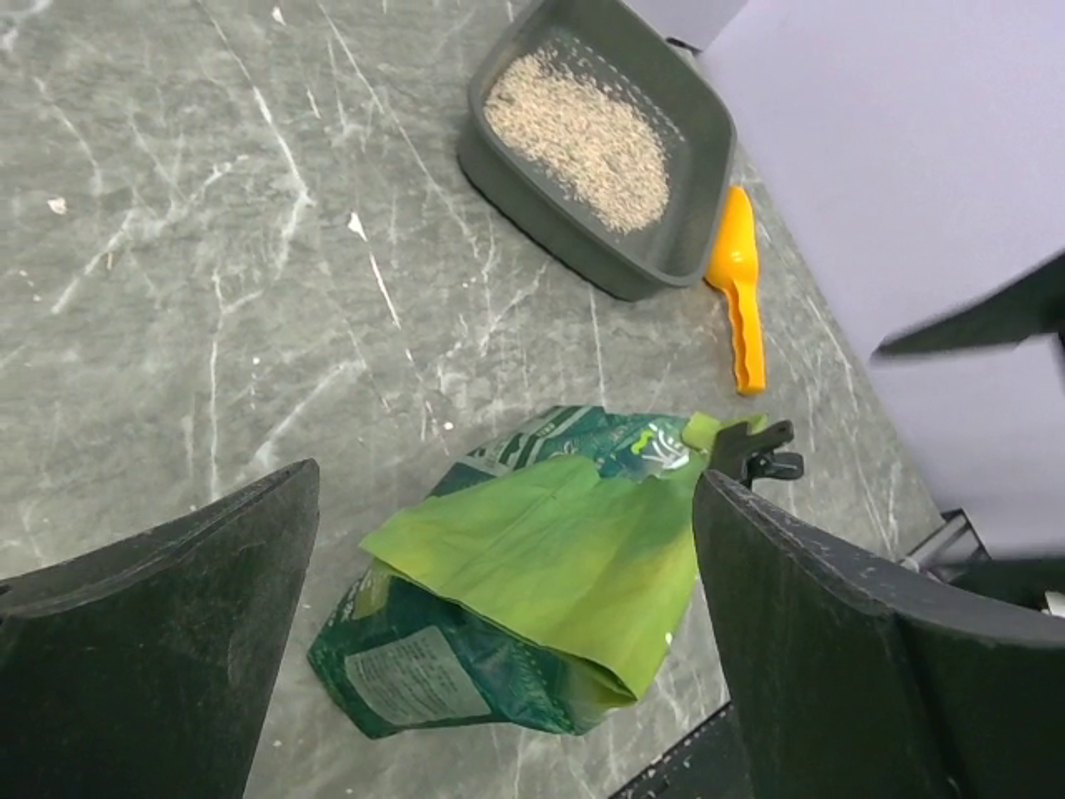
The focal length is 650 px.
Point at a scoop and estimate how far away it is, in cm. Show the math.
Position in the image: (734, 258)
Endpoints: (727, 197), (738, 390)
Size in pixels = √((738 - 727)² + (390 - 197)²) = 193 px
Real size ≈ 20.2 cm
Depth = focal length × real size / size in pixels = 650 × 20.2 / 193 = 68.0 cm
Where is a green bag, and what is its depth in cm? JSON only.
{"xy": [523, 598], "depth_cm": 22.3}
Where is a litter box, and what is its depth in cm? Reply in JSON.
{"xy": [593, 37], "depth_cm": 72.0}
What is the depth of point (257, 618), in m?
0.116
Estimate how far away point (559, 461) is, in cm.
31.8
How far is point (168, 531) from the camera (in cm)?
10.2
